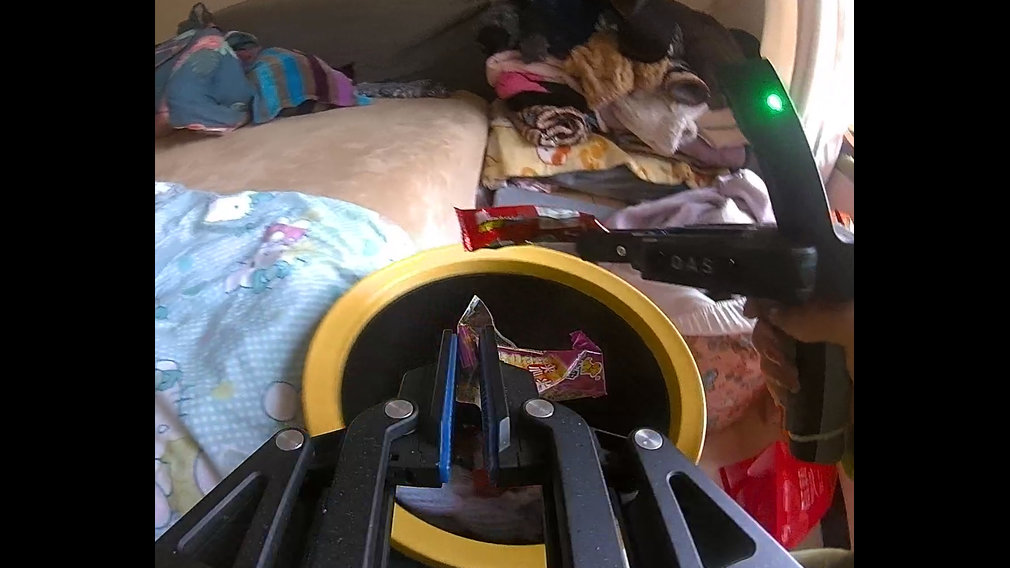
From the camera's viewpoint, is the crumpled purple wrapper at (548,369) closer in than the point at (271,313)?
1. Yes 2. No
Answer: 1. Yes
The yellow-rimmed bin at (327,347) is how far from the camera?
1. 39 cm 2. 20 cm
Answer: 2. 20 cm
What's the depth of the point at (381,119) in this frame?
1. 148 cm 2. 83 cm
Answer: 2. 83 cm
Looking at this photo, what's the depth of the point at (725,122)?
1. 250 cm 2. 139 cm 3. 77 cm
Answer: 3. 77 cm
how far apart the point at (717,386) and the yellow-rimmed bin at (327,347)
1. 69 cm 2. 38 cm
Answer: 1. 69 cm
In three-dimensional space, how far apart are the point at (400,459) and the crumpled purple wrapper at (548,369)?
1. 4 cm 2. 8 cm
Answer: 2. 8 cm
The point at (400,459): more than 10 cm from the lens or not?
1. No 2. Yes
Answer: 1. No
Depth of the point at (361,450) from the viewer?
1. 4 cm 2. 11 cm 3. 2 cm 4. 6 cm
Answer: 4. 6 cm
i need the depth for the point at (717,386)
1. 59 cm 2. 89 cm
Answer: 1. 59 cm
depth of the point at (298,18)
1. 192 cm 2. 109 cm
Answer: 2. 109 cm
